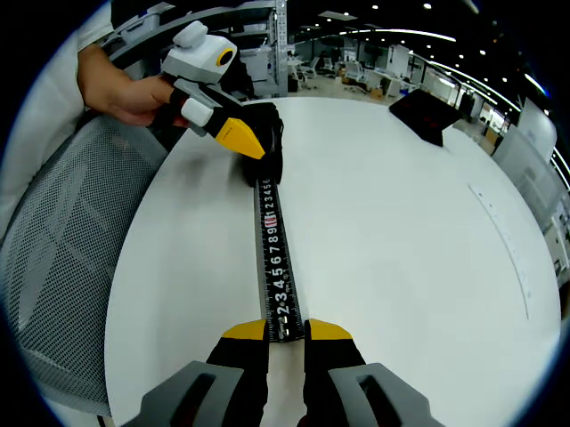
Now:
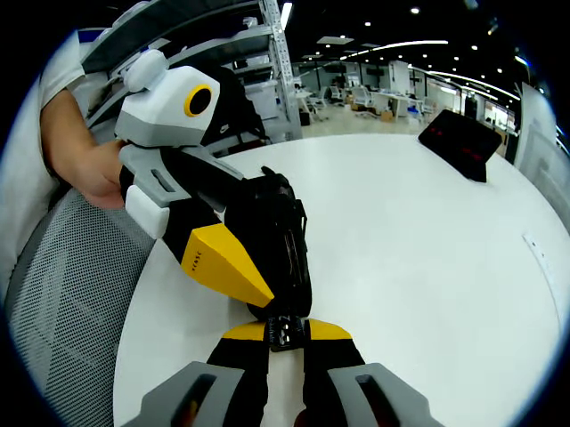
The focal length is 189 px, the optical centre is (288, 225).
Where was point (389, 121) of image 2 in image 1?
[378, 98]
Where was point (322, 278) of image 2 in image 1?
[293, 170]
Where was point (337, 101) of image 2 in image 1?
[329, 73]
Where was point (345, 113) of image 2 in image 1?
[334, 85]
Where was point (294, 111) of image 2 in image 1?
[283, 76]
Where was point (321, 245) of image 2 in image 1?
[294, 155]
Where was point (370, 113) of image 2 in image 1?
[360, 88]
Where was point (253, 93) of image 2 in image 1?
[247, 57]
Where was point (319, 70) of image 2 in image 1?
[315, 41]
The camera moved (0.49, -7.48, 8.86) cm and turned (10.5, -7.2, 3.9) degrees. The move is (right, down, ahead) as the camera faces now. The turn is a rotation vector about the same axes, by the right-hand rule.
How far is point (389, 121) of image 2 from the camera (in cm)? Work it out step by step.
Match in image 1: (378, 98)
Lens distortion: too large to triangulate
Depth by eye: about 315.3 cm
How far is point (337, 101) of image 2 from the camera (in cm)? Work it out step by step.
Match in image 1: (329, 73)
Lens distortion: too large to triangulate
Depth by eye: about 442.7 cm
